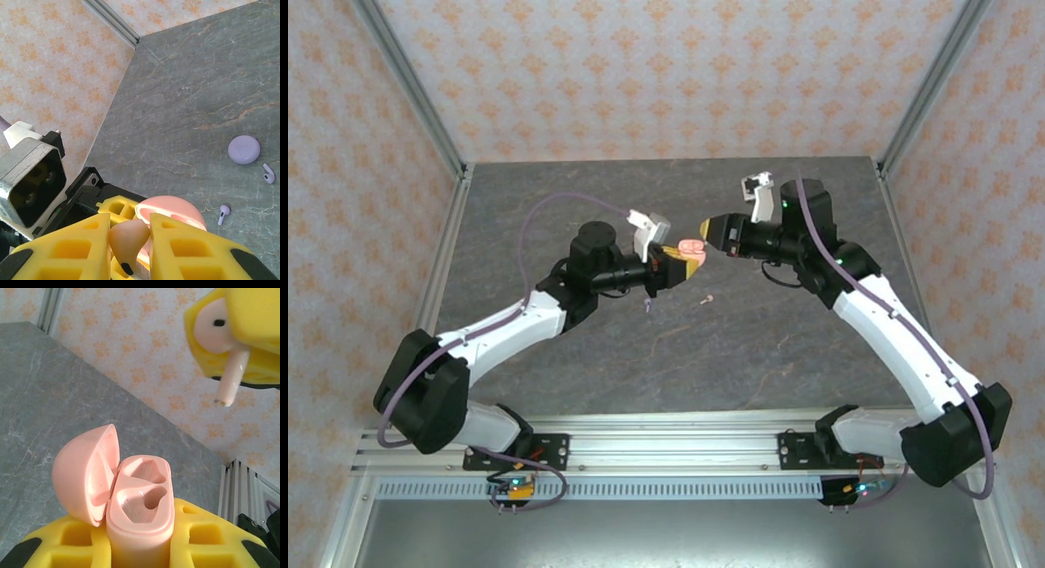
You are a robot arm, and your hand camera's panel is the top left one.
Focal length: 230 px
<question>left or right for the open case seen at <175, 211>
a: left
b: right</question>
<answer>b</answer>
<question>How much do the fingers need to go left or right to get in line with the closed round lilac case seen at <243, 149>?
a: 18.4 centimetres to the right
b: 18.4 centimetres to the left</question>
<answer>a</answer>
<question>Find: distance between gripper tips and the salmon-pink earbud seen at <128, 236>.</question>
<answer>1.1 centimetres.</answer>
